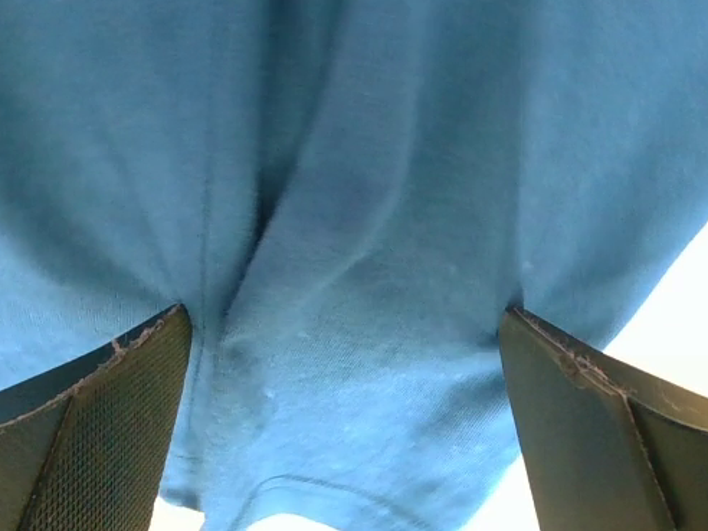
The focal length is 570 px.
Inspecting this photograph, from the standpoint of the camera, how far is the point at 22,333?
0.443 ft

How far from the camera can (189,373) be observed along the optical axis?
143 millimetres

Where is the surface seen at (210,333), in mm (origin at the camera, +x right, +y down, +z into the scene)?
(-34, 16, 135)

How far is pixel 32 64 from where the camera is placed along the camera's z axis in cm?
10.5

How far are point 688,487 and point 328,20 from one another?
9.0cm

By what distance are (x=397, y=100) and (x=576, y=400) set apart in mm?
64

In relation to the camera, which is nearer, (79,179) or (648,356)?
(79,179)

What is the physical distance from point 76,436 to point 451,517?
131 mm

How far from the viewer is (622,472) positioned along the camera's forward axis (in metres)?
0.084

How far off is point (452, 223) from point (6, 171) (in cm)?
9.2

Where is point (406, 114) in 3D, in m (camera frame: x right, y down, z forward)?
(0.010, -0.029, 0.107)

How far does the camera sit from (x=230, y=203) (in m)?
0.117

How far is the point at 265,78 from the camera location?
0.105 meters

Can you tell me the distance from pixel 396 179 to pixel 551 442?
0.201ft

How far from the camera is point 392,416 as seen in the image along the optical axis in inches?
6.16

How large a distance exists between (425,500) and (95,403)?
4.62 inches

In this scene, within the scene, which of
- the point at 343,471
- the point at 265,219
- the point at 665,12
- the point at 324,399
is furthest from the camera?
the point at 343,471

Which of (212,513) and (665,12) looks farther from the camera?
(212,513)

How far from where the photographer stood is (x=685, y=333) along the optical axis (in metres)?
0.154

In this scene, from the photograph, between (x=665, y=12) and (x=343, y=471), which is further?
(x=343, y=471)

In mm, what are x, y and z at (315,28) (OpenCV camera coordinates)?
(-7, -43, 102)

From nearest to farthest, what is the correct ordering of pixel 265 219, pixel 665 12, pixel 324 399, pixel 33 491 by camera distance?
pixel 33 491 → pixel 665 12 → pixel 265 219 → pixel 324 399

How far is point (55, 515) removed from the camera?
0.082 metres
